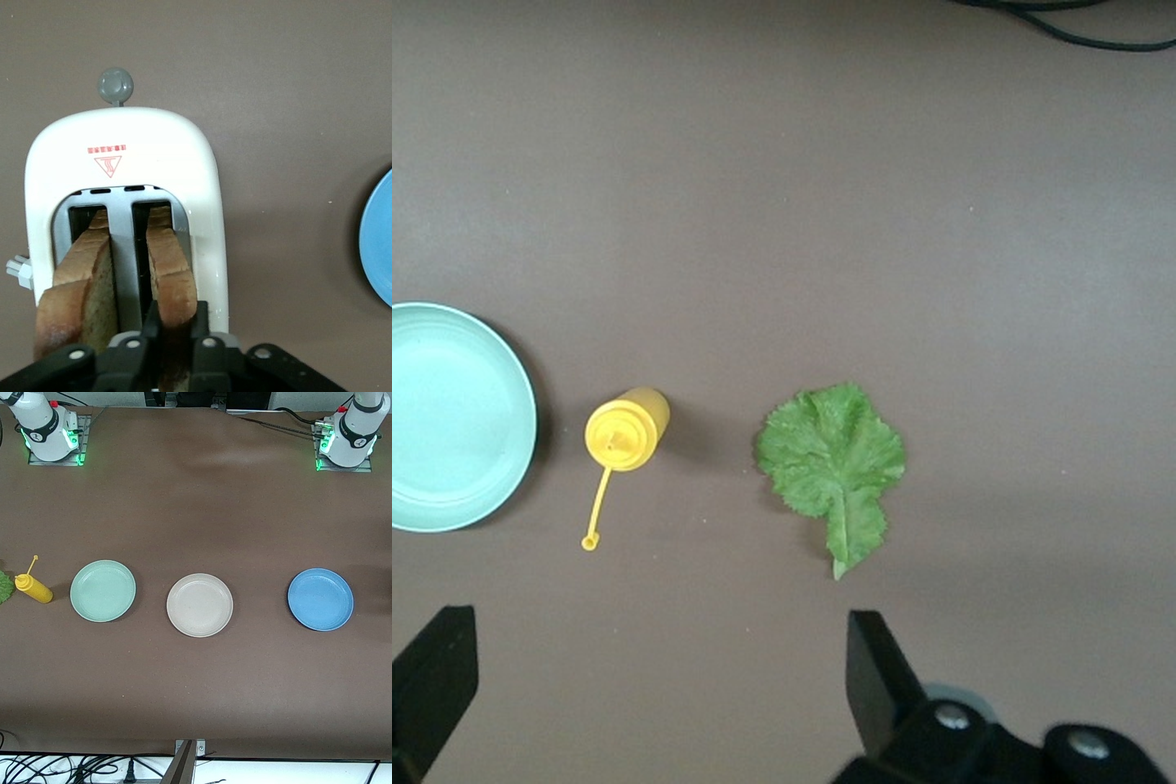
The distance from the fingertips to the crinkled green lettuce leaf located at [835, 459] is 40.5 centimetres.
